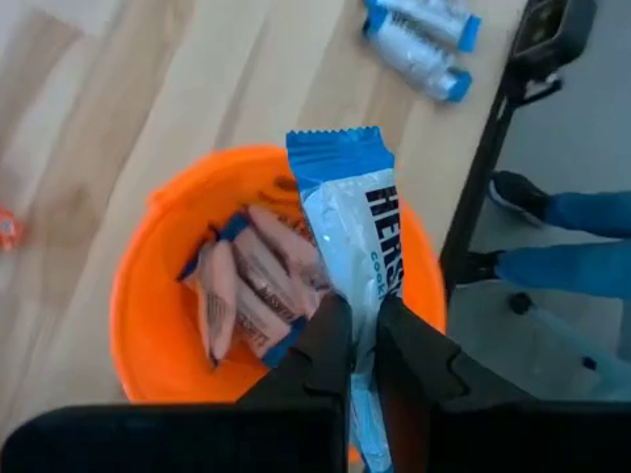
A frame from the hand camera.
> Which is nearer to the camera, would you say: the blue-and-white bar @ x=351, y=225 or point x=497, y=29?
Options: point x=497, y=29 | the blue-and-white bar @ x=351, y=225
the blue-and-white bar @ x=351, y=225
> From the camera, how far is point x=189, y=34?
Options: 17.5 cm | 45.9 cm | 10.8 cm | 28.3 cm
28.3 cm
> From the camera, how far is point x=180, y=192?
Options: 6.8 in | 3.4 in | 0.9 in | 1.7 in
6.8 in
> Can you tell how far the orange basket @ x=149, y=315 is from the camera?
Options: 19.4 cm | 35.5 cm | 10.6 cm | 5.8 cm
19.4 cm
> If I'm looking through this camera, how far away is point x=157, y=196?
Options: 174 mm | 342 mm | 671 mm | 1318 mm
174 mm
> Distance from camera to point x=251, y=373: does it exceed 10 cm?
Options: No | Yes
Yes
